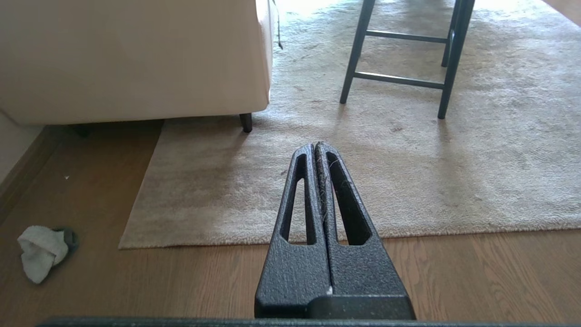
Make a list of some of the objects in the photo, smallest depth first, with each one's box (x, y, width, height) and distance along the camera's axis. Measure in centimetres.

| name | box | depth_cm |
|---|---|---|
| white sock | [17, 226, 51, 58] | 77.4 |
| beige sofa | [0, 0, 274, 132] | 79.1 |
| beige rug | [119, 0, 462, 248] | 95.8 |
| black metal stool | [340, 0, 135, 119] | 104.8 |

